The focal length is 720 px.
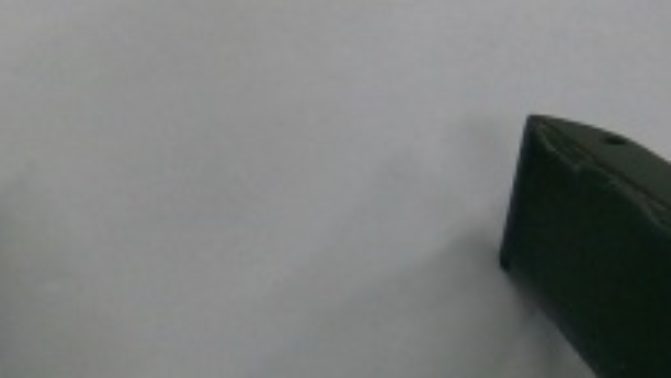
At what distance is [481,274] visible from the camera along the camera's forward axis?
113 mm

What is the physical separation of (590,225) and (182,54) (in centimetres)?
6.9

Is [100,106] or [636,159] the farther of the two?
[100,106]

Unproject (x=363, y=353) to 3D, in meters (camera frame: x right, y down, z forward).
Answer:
(0.003, 0.023, 0.104)

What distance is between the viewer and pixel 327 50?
12.5cm

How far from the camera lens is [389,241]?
11.2 cm

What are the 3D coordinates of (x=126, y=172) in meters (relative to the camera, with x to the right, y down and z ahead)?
(-0.033, -0.003, 0.108)

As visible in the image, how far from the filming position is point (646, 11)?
5.56 inches

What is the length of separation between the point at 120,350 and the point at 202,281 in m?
0.015

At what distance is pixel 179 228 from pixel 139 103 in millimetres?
23

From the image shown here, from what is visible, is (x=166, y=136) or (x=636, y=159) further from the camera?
(x=166, y=136)

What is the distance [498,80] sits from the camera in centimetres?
12.9

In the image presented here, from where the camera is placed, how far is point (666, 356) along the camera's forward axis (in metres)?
0.075

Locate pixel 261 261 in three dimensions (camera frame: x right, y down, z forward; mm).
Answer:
(-11, 11, 106)

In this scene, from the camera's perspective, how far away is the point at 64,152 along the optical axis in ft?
0.352

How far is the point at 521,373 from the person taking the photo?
4.24 inches

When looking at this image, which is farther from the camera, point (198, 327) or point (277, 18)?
point (277, 18)

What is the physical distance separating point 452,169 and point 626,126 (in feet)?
0.104

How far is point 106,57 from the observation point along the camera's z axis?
116 millimetres

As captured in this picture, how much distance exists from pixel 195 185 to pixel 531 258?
0.048m
